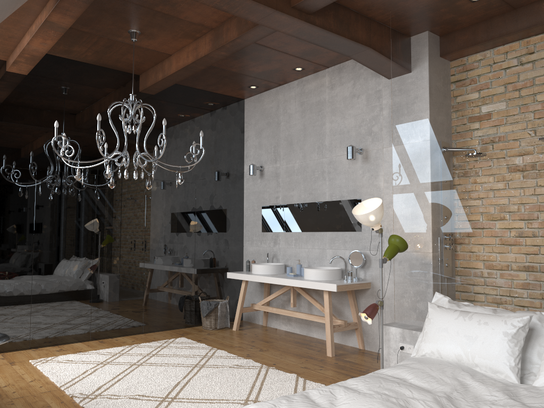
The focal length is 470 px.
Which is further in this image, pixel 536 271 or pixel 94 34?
pixel 94 34

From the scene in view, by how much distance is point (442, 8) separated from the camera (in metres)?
4.00

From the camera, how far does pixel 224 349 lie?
5247 millimetres

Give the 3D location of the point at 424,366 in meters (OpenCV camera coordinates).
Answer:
(0.98, 1.04, 3.02)

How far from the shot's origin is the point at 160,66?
5718 mm

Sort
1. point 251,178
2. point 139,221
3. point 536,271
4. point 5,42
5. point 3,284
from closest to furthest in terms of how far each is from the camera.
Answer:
point 536,271, point 5,42, point 3,284, point 139,221, point 251,178

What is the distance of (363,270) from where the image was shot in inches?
210

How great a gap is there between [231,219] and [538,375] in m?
4.85

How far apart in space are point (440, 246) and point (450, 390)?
149cm

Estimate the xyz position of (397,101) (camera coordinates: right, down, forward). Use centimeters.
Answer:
(115, -94, 431)

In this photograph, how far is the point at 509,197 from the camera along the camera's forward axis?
3499 millimetres

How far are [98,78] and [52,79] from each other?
1.78ft

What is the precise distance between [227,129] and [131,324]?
3059 mm

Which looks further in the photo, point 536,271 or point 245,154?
point 245,154

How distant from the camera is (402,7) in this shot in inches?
170

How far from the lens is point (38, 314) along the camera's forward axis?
5.27 metres

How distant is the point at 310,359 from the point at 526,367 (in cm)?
229

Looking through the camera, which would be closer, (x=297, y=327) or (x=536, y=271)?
(x=536, y=271)

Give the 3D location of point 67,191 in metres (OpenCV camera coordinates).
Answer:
(-2.41, -0.15, 5.54)

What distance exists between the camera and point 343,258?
5432mm

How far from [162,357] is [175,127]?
10.2 feet

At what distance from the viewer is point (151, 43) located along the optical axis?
516cm

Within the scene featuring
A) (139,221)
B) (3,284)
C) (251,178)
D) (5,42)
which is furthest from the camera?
(251,178)
